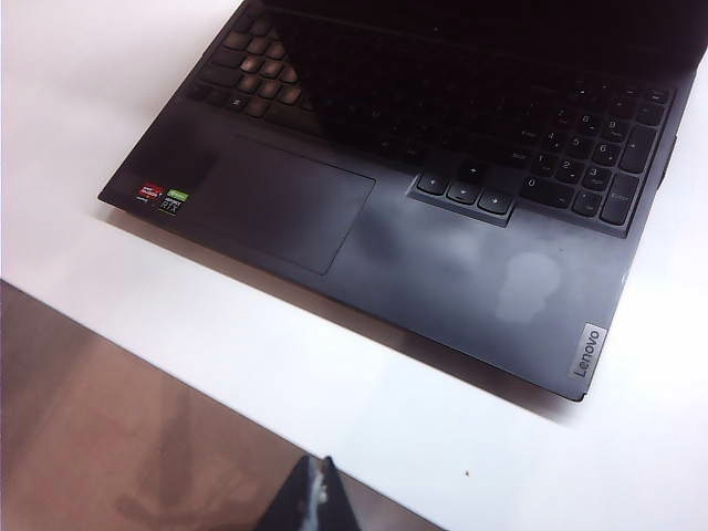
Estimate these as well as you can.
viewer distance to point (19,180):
0.43 meters
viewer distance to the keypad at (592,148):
0.31 meters
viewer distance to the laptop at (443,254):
0.30 meters
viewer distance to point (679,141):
0.33 meters
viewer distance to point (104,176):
0.42 meters
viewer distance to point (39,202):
0.42 meters
